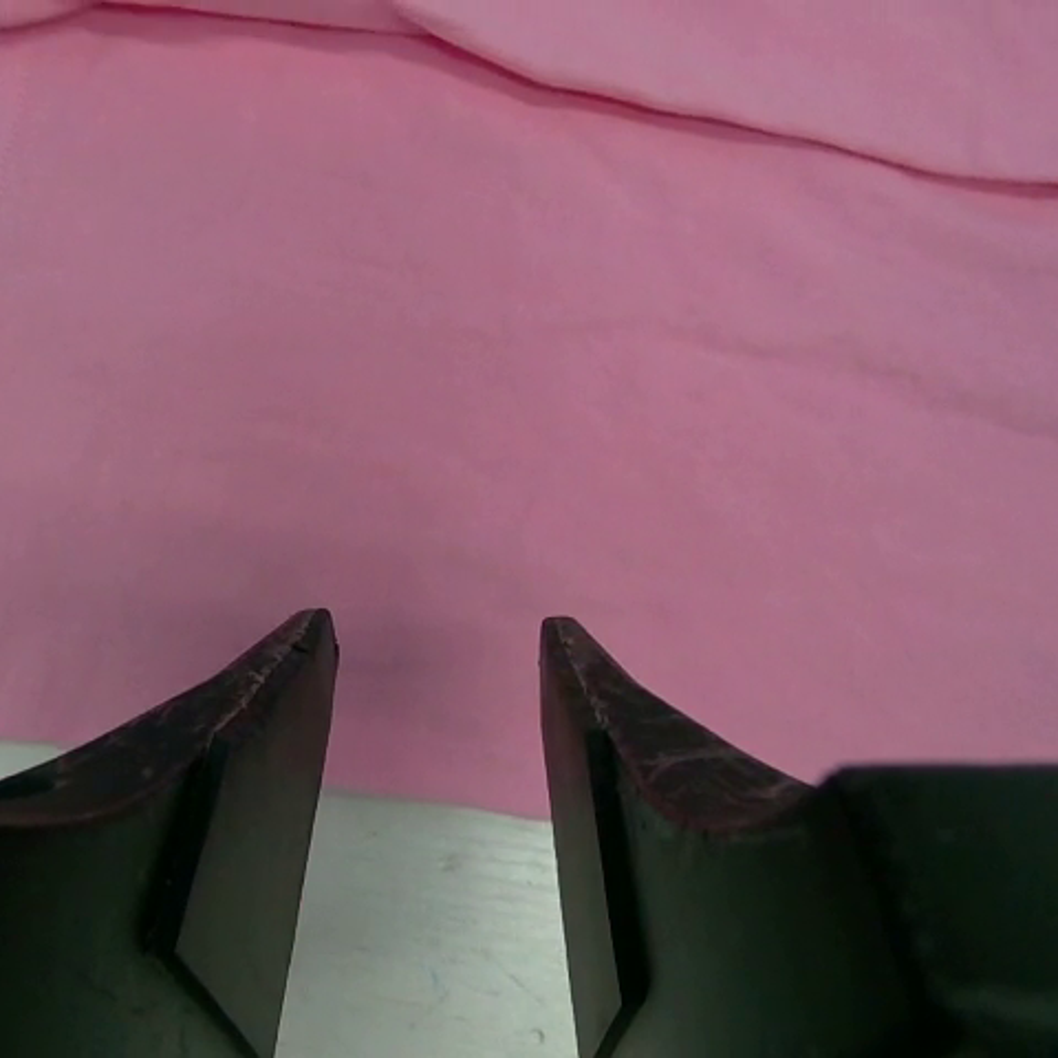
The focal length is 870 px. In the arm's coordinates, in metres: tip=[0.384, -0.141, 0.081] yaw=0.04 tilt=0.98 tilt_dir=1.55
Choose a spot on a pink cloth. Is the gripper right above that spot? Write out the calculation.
Pink cloth: pixel (267, 320)
Going straight down, the gripper lands at: (422, 629)
Error right in the picture ~ -0.039 m
Error up in the picture ~ 0.077 m
Picture right, in the arm's axes = (cos(yaw), sin(yaw)) = (cos(0.04), sin(0.04)) = (0.999, 0.040)
Picture up, in the arm's axes = (-sin(yaw), cos(yaw)) = (-0.040, 0.999)
Move = error right * picture right + error up * picture up = -0.039 * (0.999, 0.040) + 0.077 * (-0.040, 0.999) = (-0.042, 0.075) m
Goal = tip + move = (0.384, -0.141) + (-0.042, 0.075) = (0.342, -0.066) m
Distance to move = sqrt((-0.042)**2 + 0.075**2) = 0.086 m
Lined up (within 0.02 m)? 0.086 >= 0.02, so no
